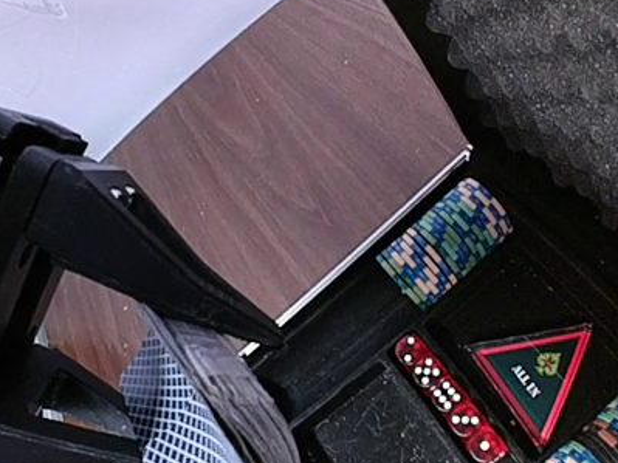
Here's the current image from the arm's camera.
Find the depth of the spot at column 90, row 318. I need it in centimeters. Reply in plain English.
Relative to the camera, the spot at column 90, row 318 sits at a depth of 43.0 centimeters.
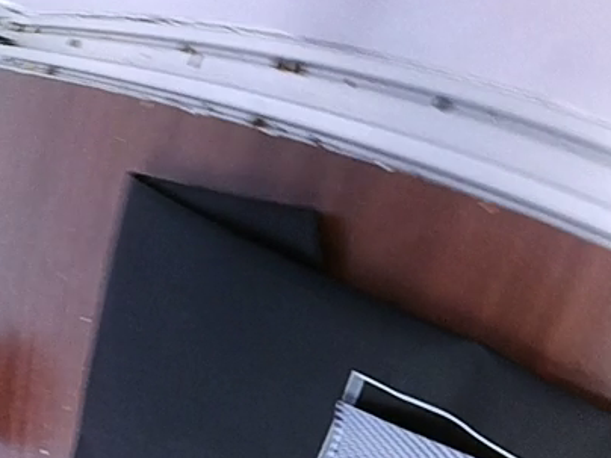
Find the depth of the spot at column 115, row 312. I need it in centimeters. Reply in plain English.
Relative to the camera, the spot at column 115, row 312 sits at a depth of 24.9 centimeters.
